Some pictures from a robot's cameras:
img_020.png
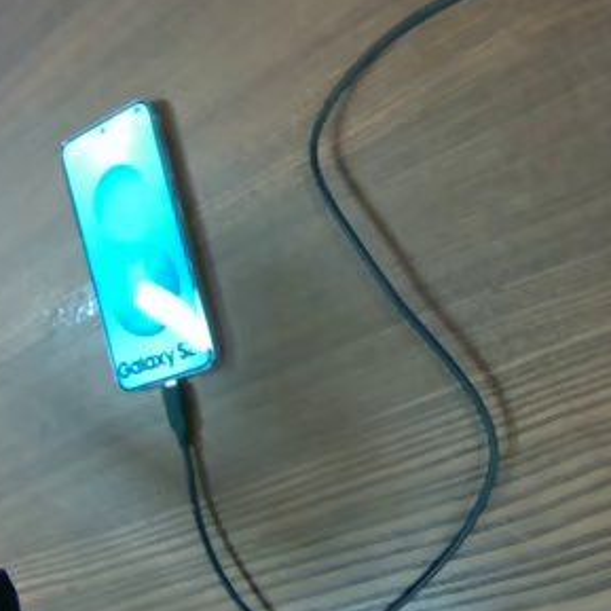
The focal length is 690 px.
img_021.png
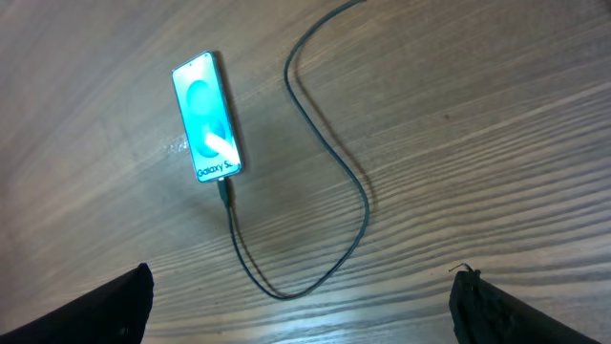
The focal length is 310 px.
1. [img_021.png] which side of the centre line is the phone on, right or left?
left
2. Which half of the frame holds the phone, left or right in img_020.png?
left
